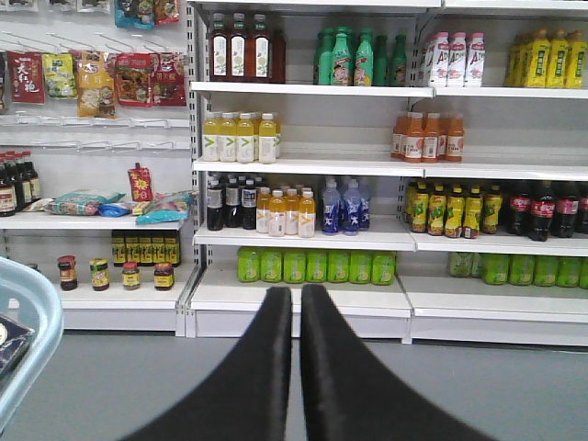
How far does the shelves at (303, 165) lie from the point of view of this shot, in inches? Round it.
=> 69 inches
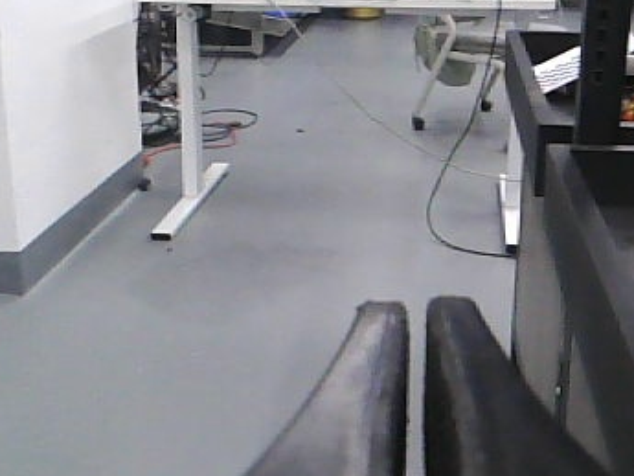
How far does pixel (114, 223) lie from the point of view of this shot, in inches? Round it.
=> 114 inches
